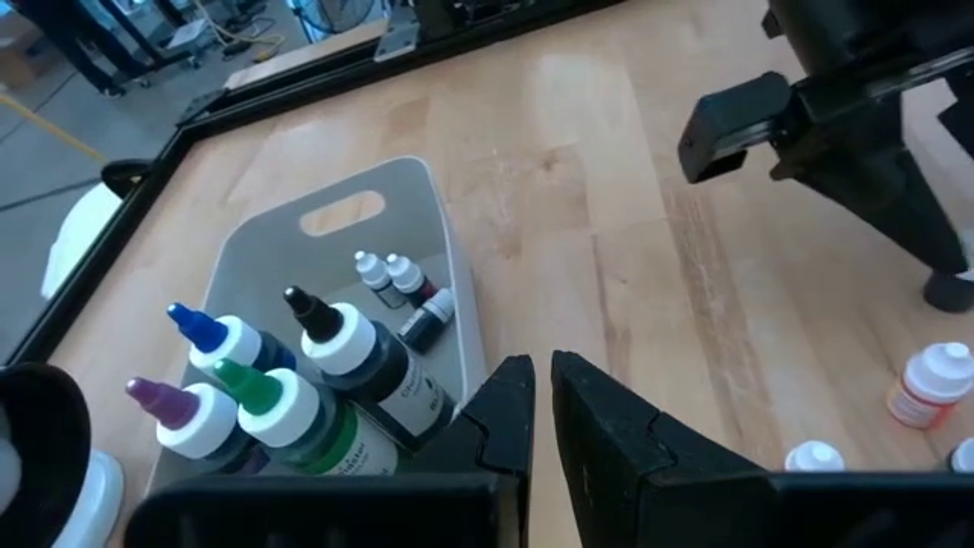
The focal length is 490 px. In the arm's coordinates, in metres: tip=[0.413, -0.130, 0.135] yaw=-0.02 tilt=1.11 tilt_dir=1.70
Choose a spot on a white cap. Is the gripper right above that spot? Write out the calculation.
White cap: at (813, 457)
Spot straight below the gripper: (609, 538)
Error right in the picture ≈ 0.075 m
Error up in the picture ≈ 0.007 m
Picture right, in the arm's axes = (cos(yaw), sin(yaw)) = (cos(-0.02), sin(-0.02)) = (1.000, -0.020)
Picture up, in the arm's axes = (-sin(yaw), cos(yaw)) = (0.020, 1.000)
Move = error right × picture right + error up × picture up = 0.075 × (1.000, -0.020) + 0.007 × (0.020, 1.000) = (0.075, 0.005) m
Goal = tip + move = (0.413, -0.130) + (0.075, 0.005) = (0.488, -0.125) m
Distance to move = √(0.075² + 0.005²) = 0.075 m
Lined up (within 0.02 m)? 0.075 ≥ 0.02, so no
